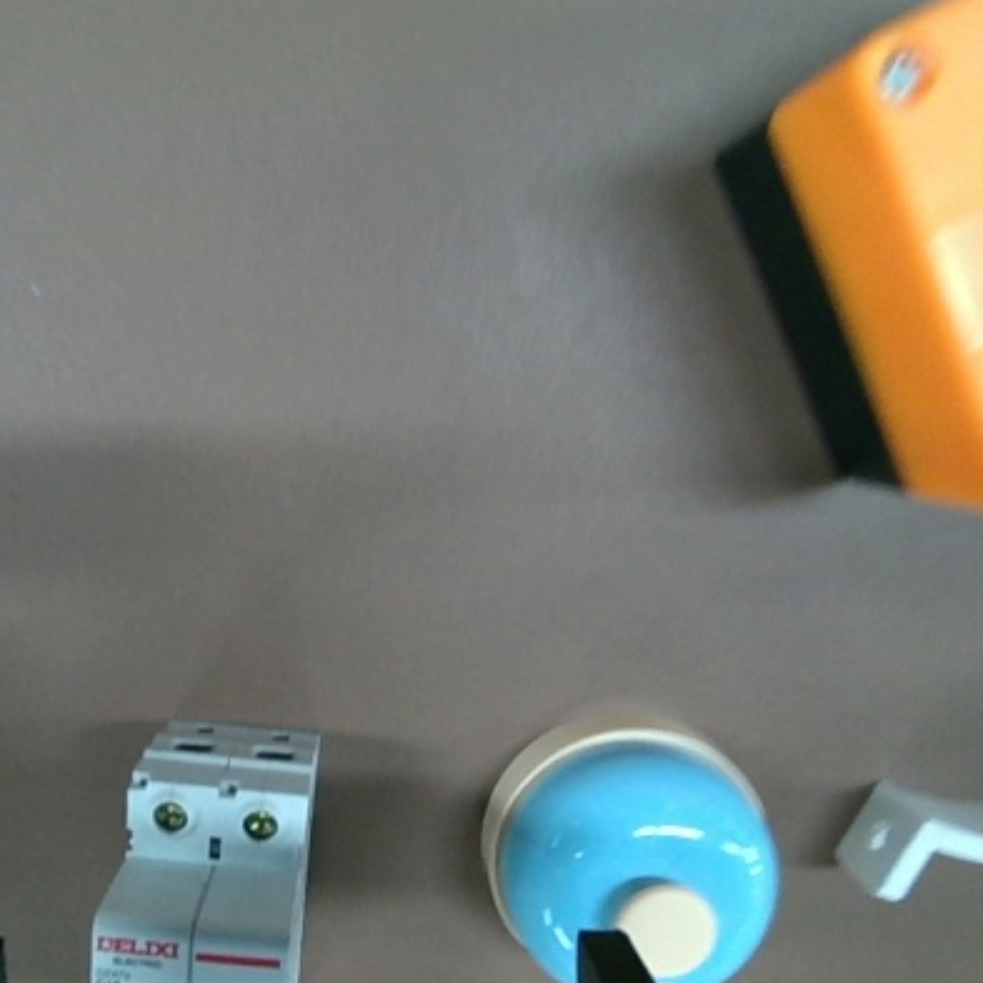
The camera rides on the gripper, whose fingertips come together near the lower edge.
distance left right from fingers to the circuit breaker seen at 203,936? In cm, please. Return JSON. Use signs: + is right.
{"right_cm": -1.6}

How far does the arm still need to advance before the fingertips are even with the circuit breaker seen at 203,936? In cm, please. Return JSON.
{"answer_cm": 0.9}

